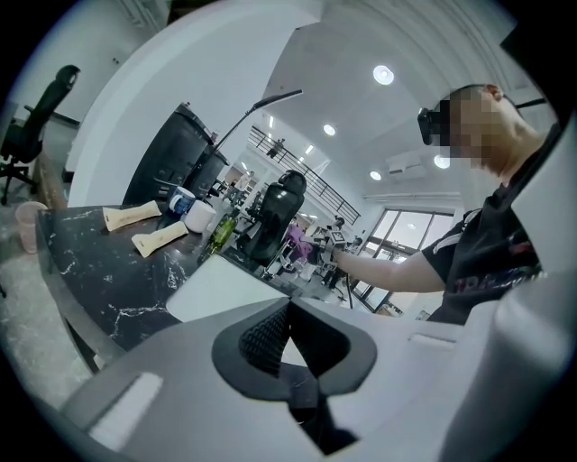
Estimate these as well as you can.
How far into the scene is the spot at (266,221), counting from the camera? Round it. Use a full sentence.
The spot at (266,221) has a depth from the camera of 113 centimeters.

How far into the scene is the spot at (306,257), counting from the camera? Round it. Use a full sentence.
The spot at (306,257) has a depth from the camera of 56 centimeters.

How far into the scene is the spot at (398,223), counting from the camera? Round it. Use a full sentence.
The spot at (398,223) has a depth from the camera of 479 centimeters.

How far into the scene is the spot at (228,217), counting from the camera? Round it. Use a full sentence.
The spot at (228,217) has a depth from the camera of 46 centimeters.

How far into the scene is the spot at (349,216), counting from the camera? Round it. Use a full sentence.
The spot at (349,216) has a depth from the camera of 658 centimeters.

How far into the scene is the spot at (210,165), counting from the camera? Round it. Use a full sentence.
The spot at (210,165) has a depth from the camera of 154 centimeters.

